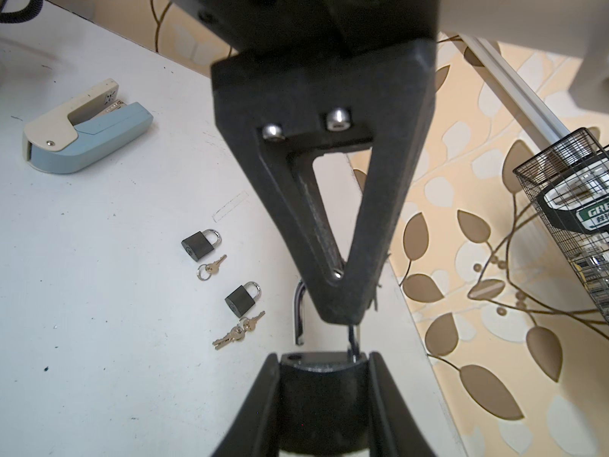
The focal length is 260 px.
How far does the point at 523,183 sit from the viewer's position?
359 mm

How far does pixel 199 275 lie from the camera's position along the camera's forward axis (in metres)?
0.356

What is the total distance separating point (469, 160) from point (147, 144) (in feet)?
2.085

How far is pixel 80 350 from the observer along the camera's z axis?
261 mm

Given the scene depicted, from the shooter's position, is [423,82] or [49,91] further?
[49,91]

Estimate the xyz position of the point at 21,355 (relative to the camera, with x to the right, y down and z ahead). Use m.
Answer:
(-0.236, 0.099, 0.240)

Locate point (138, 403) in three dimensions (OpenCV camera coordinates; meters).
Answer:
(-0.158, 0.157, 0.265)

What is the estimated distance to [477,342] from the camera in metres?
0.520

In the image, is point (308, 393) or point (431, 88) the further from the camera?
point (308, 393)

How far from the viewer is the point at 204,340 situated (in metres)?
0.324

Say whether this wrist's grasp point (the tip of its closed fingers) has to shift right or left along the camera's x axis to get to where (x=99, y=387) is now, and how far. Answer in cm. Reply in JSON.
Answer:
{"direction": "left", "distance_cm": 19.3}

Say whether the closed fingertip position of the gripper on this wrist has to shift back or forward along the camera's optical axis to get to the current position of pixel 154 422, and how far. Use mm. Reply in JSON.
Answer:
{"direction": "forward", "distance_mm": 169}

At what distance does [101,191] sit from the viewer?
0.338m

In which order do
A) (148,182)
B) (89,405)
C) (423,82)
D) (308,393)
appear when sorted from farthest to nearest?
1. (148,182)
2. (89,405)
3. (308,393)
4. (423,82)

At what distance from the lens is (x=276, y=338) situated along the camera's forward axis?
379 millimetres

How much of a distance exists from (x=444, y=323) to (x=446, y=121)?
458 millimetres

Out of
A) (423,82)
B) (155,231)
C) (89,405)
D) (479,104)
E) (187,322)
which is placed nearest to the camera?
(423,82)

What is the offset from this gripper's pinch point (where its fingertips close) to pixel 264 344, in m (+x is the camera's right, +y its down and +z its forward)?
(-0.060, 0.102, 0.268)

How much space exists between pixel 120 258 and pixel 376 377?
33.1cm

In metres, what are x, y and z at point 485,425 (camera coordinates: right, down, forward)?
(0.368, 0.373, 0.498)

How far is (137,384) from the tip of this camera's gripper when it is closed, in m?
0.262

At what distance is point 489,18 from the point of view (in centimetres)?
6.7

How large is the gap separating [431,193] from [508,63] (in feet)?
0.986

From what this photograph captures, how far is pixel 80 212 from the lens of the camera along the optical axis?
31.4 centimetres

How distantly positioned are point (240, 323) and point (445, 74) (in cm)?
71.1

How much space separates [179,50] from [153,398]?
626mm

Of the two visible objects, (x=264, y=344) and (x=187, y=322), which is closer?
(x=187, y=322)
